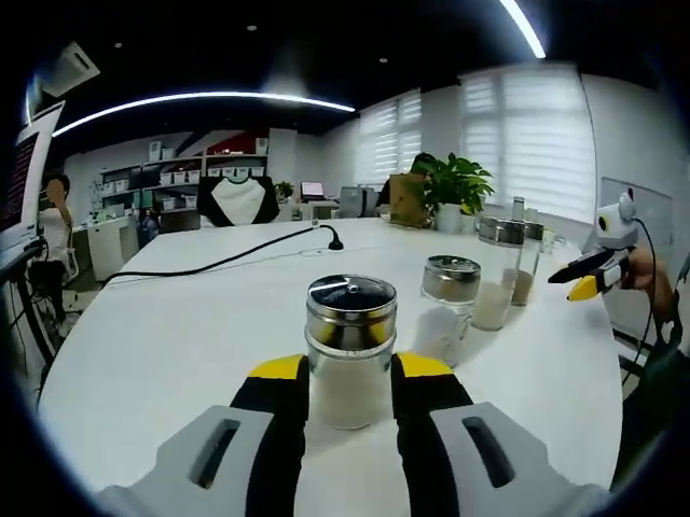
how far apart the spot at column 527, row 145 and the spot at column 355, row 165
1. 730 cm 2. 316 cm 3. 480 cm
=> 2
Work out which of the spot at column 203, row 149 and the spot at column 246, row 180 is closer to the camera.
1. the spot at column 203, row 149 2. the spot at column 246, row 180
=> 2
How far is it from the spot at column 510, row 391 over to the spot at column 246, row 180?
1. 134 cm 2. 244 cm
=> 1
distance from camera to the spot at column 355, row 165?
1. 417 cm 2. 661 cm
=> 1
Give me the direct distance from the spot at column 203, row 149 to the spot at column 313, row 106.
1. 251 cm 2. 81 cm 3. 143 cm
=> 1
the spot at column 527, row 145 or the spot at column 292, row 87 nearer to camera
1. the spot at column 292, row 87 2. the spot at column 527, row 145
=> 2
What's the depth to the spot at column 510, row 391?
1. 8 cm 2. 18 cm 3. 6 cm 4. 12 cm
=> 4
